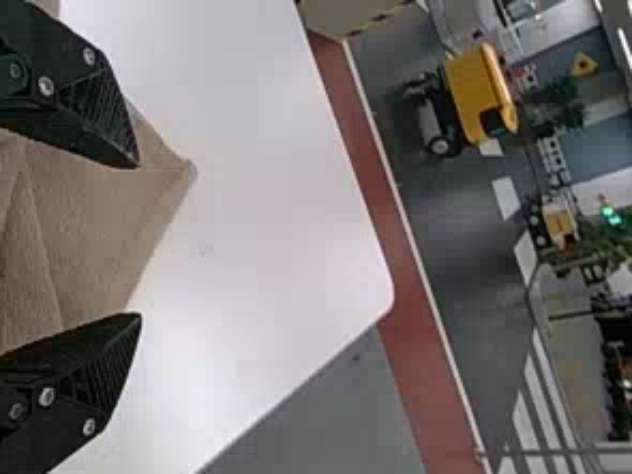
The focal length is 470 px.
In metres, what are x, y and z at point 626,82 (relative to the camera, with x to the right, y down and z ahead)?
(7.789, -3.873, 11.732)

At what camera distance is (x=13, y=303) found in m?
0.232

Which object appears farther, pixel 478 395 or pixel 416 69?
pixel 416 69

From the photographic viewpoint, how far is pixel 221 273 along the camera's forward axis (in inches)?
14.65

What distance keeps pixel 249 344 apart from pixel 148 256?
0.112 meters

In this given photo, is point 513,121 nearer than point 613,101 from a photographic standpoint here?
Yes

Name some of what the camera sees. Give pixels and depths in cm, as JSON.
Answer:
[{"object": "towel", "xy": [48, 241], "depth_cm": 26.0}]

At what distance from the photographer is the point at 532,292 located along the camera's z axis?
622.2 cm

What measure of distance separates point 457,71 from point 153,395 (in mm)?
4081

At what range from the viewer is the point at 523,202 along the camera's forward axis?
830.4 cm

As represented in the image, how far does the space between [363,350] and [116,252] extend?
196.7 cm

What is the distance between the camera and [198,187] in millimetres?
379

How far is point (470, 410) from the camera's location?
3.170 meters

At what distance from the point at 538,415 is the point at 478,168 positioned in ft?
9.658

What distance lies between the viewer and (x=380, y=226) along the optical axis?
2.807 meters

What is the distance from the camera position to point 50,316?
0.807 feet

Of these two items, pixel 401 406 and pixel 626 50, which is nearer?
pixel 401 406

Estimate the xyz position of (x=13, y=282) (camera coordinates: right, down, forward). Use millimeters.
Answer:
(-155, 23, 234)
